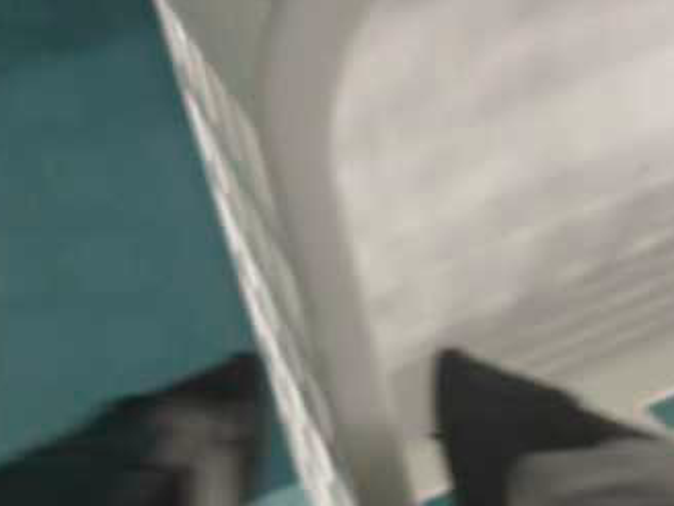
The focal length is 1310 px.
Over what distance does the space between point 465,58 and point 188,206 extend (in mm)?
52

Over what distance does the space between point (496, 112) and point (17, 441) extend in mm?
99

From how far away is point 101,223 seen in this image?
21.3cm

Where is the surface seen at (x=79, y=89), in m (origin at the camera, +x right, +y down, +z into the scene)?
(-0.040, -0.025, 0.205)

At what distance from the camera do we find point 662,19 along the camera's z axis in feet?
0.746

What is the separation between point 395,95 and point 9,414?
0.275 feet

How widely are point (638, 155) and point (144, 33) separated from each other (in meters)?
0.092

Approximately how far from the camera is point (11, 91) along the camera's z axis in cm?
20.2

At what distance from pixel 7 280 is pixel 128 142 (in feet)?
0.097

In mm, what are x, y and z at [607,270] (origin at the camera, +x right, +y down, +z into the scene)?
(51, 3, 246)

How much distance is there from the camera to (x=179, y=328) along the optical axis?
0.736 ft

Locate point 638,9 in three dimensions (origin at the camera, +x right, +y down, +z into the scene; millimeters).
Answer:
(52, -42, 225)

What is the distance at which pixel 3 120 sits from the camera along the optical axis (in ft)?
0.666

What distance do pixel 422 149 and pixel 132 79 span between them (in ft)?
0.163

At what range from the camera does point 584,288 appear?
245 mm

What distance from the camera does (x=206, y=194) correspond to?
0.217 m

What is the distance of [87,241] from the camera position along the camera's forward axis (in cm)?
21.4

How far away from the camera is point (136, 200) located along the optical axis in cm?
21.4
